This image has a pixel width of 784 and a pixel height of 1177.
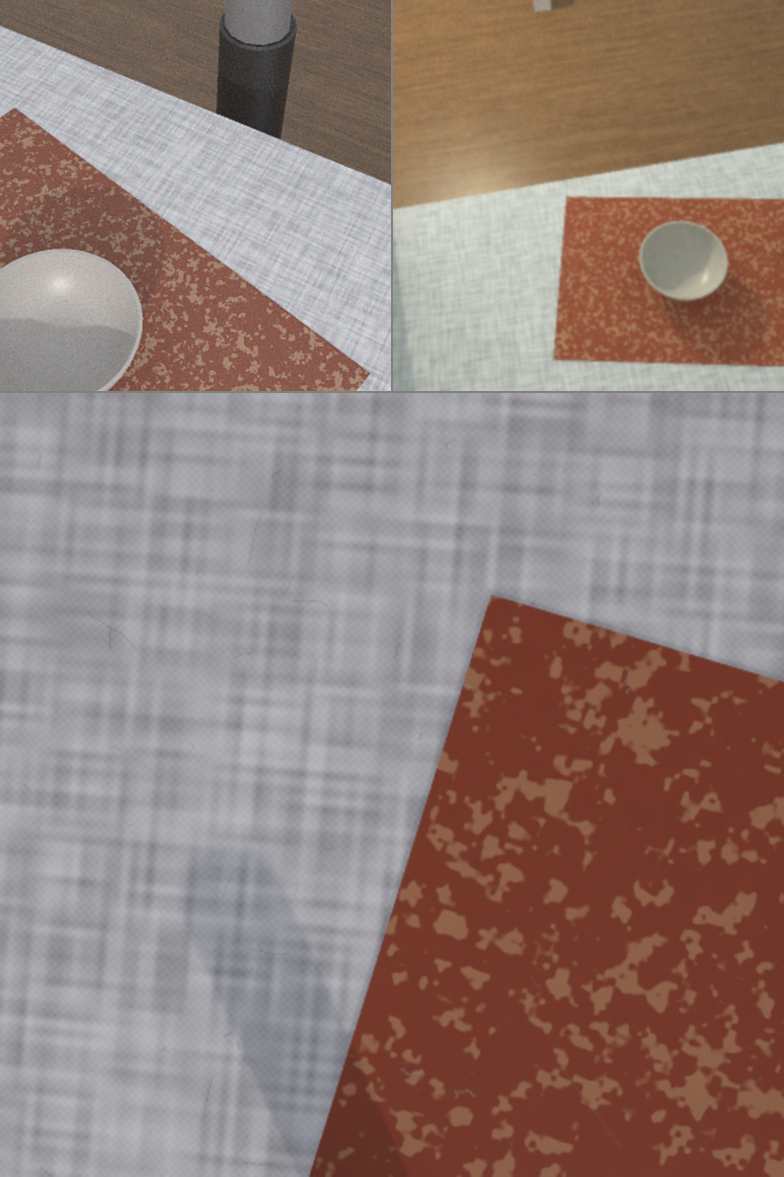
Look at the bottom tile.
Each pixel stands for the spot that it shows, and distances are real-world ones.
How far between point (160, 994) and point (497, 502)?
0.530ft

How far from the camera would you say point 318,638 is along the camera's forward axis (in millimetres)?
210

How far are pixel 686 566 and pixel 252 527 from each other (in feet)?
0.384

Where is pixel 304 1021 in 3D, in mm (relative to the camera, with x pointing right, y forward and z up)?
(-24, 209, -64)

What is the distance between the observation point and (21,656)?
210mm

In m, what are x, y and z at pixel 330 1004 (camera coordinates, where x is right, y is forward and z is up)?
(-0.017, 0.209, -0.060)

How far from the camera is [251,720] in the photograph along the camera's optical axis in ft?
0.688

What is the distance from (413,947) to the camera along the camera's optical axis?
0.208 metres

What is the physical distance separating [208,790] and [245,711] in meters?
0.024

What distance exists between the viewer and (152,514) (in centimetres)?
21.0

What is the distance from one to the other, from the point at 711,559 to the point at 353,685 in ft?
0.331

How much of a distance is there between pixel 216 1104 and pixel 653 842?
0.137 m

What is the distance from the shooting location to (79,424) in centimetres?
21.1

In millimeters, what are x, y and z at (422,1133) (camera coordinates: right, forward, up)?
(8, 208, -93)

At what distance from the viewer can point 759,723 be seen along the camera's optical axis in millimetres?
208

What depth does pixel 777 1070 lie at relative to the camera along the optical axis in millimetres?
207

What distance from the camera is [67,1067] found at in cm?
20.9

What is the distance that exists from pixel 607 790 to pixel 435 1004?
73 mm
